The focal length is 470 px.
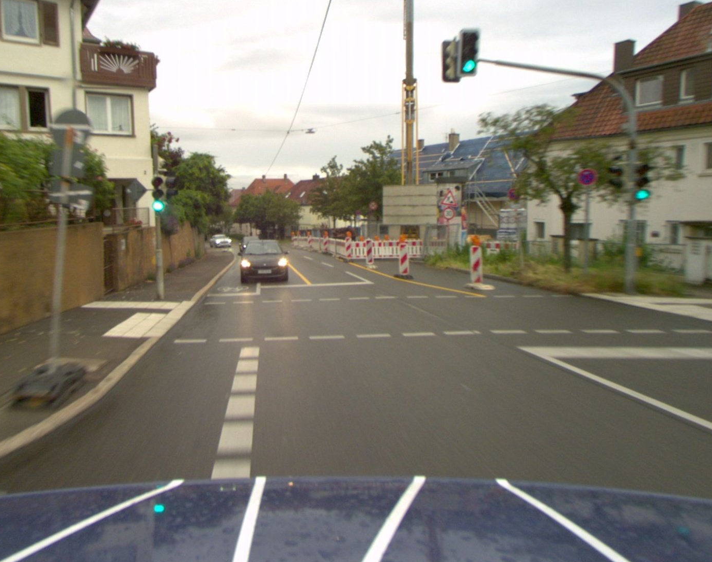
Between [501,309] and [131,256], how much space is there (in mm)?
10058

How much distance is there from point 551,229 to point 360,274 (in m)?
10.5

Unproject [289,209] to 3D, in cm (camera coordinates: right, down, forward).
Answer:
(-920, -949, 6136)

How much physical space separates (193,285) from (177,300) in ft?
11.9

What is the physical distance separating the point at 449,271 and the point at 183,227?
13.1m

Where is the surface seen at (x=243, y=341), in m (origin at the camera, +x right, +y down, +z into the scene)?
(-1.91, 1.00, 7.61)

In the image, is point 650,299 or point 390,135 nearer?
point 650,299

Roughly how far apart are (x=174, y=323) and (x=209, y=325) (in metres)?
0.71

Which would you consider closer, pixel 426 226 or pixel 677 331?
pixel 677 331

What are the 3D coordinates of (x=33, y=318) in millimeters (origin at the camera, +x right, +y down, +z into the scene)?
(-5506, 670, 7144)

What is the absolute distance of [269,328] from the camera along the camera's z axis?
8.72m

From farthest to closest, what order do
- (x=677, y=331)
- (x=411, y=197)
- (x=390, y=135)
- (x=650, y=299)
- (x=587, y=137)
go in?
(x=390, y=135)
(x=411, y=197)
(x=587, y=137)
(x=650, y=299)
(x=677, y=331)

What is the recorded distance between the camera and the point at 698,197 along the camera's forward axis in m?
20.9

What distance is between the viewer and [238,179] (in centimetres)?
3075

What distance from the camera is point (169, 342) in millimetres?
7382

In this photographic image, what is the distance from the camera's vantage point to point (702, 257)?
1502 centimetres

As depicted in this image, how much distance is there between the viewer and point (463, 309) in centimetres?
1100

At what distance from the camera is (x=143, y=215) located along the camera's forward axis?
15667 millimetres

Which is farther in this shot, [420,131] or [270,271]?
[420,131]

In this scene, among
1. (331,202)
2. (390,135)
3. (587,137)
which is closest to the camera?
(587,137)

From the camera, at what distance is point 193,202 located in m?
26.4

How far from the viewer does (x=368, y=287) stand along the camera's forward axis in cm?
1452

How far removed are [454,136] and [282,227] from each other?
33.3m
